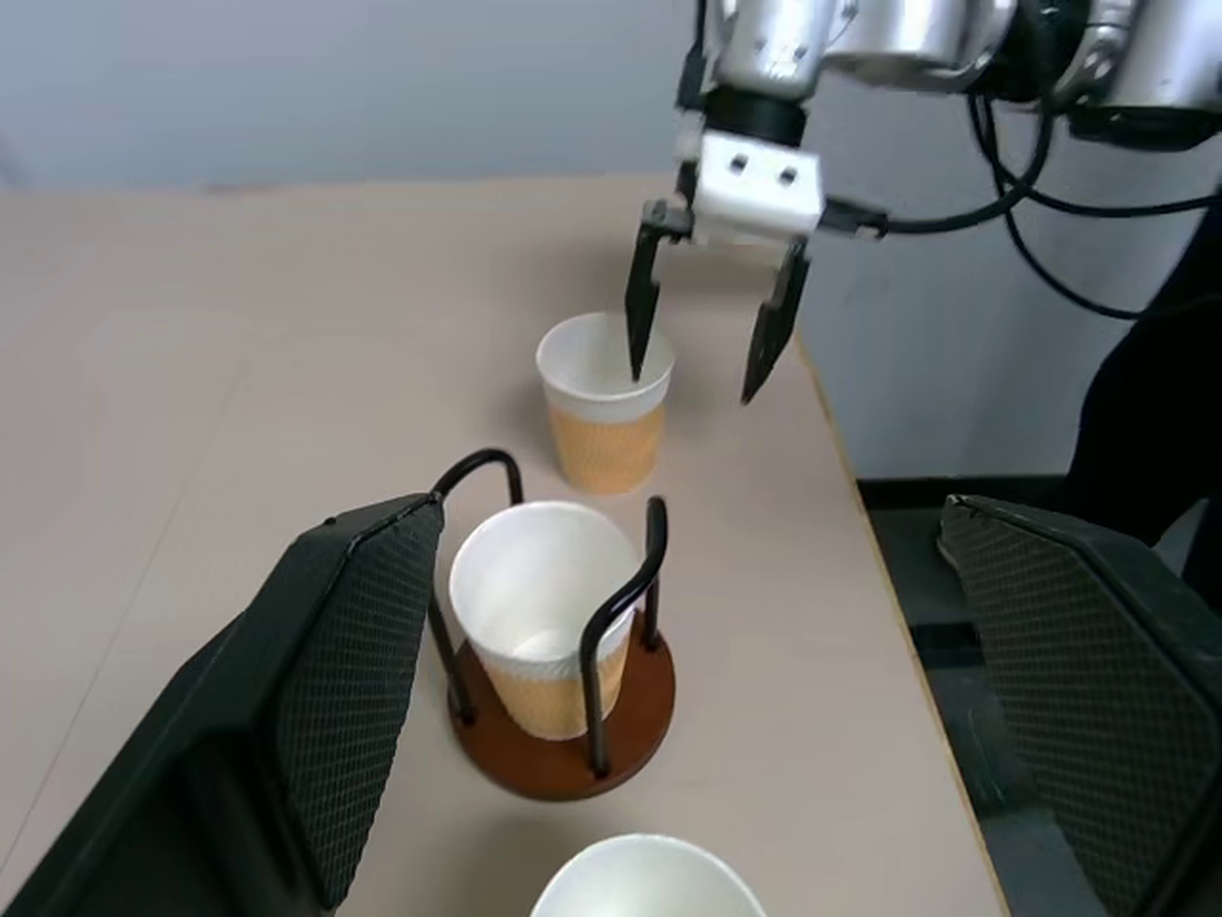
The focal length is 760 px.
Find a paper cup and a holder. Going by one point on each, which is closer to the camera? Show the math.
Paper cup: at (608, 415), depth ≈ 37.8 cm
Holder: at (579, 768), depth ≈ 32.6 cm
Comparison: 32.6 < 37.8
Closer: holder
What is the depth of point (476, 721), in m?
0.338
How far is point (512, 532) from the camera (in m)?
0.307
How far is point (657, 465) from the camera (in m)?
0.449
